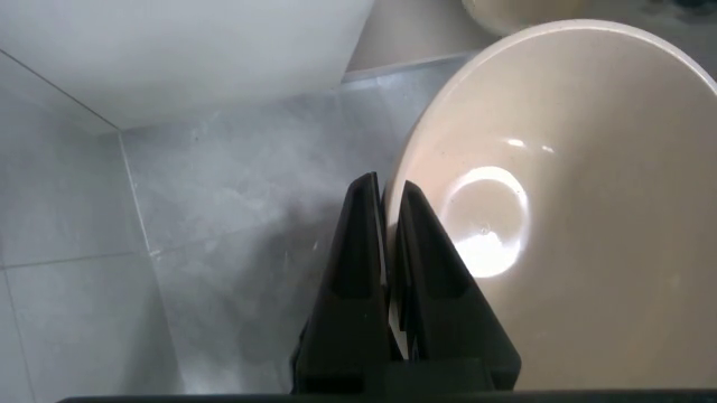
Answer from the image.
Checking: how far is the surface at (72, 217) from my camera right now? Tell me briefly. Estimated at 45.9 cm.
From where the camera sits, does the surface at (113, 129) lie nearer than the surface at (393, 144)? yes
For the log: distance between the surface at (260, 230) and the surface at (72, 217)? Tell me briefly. ~33.4 cm
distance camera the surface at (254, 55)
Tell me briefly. Somewhere near 51.1 cm.
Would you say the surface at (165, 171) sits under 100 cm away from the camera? yes
